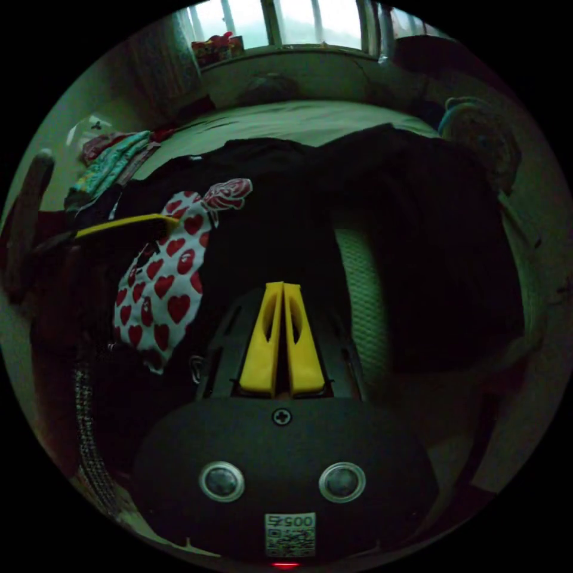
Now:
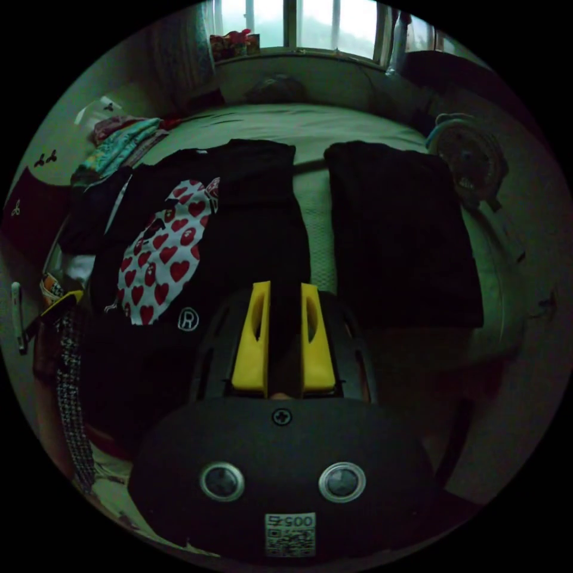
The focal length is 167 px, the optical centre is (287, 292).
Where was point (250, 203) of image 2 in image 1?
[259, 210]
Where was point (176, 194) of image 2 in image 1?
[171, 209]
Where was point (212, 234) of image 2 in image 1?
[216, 255]
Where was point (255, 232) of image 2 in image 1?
[270, 248]
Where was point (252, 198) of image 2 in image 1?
[261, 204]
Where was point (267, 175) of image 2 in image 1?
[275, 175]
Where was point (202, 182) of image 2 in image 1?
[198, 192]
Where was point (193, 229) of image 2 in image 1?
[191, 251]
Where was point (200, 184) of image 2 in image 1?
[196, 195]
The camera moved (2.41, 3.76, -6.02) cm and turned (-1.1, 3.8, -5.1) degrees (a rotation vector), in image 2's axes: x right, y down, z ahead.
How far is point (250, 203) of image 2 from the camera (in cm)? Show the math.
Match in image 1: (259, 210)
Lens distortion: too large to triangulate
Estimated depth ≈ 30.3 cm
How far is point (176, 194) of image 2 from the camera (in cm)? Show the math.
Match in image 1: (171, 209)
Lens distortion: too large to triangulate
Estimated depth ≈ 33.1 cm
